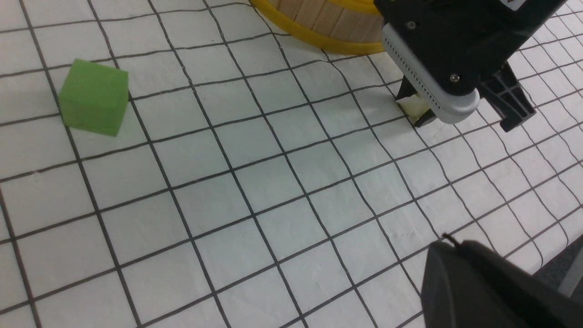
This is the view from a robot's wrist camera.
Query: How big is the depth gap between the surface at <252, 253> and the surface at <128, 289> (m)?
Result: 0.039
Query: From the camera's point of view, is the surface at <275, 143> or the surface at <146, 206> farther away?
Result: surface at <275, 143>
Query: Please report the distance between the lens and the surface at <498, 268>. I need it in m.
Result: 0.099
